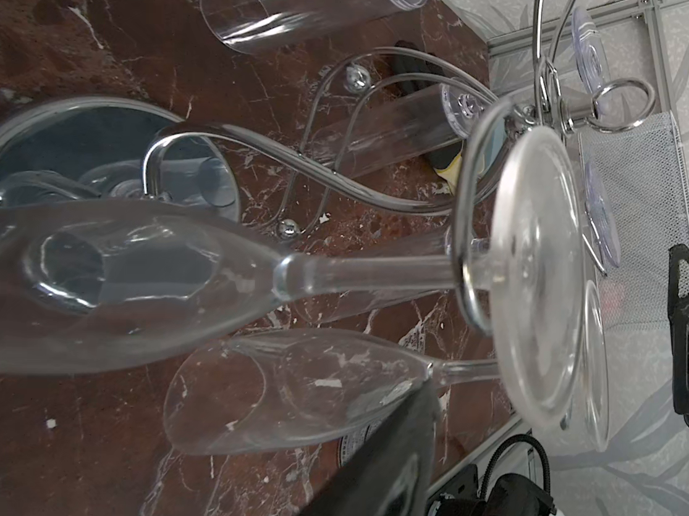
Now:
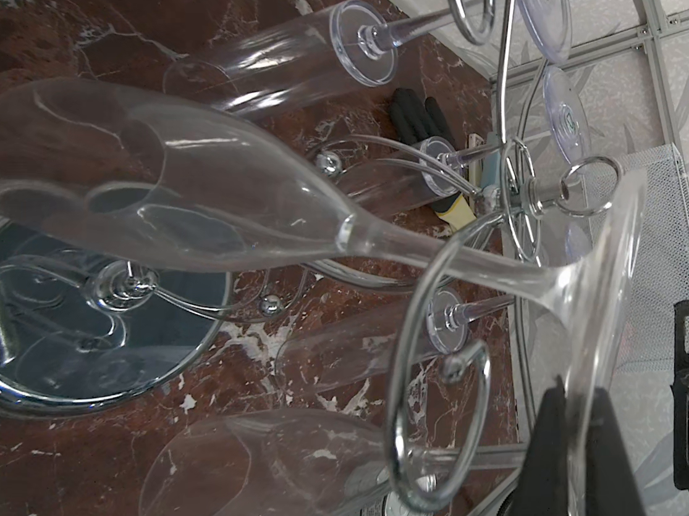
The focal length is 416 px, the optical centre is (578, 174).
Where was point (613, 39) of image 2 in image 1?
[613, 7]
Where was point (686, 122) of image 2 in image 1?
[683, 93]
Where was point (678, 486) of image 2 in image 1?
[676, 413]
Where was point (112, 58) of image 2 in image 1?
out of view
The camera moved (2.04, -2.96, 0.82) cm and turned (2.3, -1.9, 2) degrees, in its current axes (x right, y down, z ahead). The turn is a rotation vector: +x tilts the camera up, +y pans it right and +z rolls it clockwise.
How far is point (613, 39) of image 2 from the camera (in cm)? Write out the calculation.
Same point in image 1: (613, 7)
Lens distortion: small, but non-square pixels can throw off triangulation
Estimated depth ≈ 90.0 cm
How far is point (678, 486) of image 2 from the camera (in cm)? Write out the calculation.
Same point in image 1: (676, 413)
Lens distortion: small, but non-square pixels can throw off triangulation
Estimated depth ≈ 30.3 cm
